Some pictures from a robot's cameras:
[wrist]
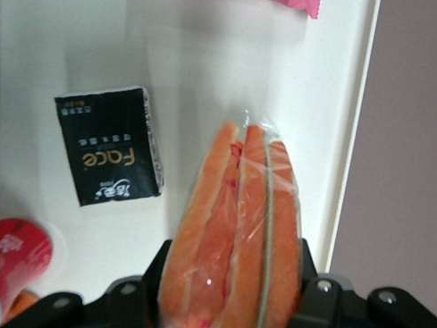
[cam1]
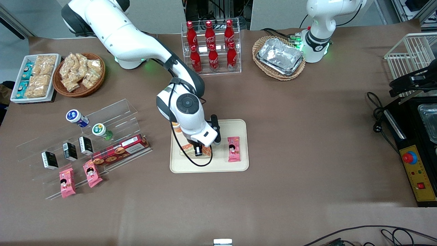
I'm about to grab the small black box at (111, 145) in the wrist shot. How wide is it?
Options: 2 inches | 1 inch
2 inches
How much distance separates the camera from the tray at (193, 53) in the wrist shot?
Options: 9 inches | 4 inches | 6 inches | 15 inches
9 inches
